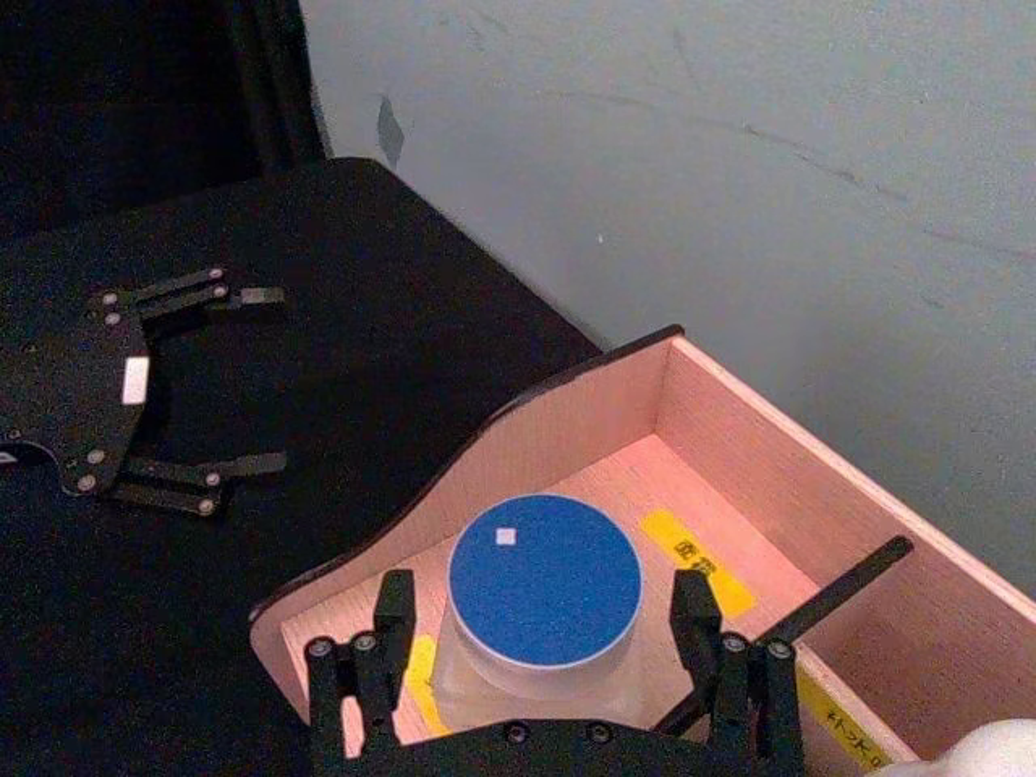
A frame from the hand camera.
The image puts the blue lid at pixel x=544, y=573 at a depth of 16.8 cm.
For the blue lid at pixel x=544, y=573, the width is 5.0 cm.
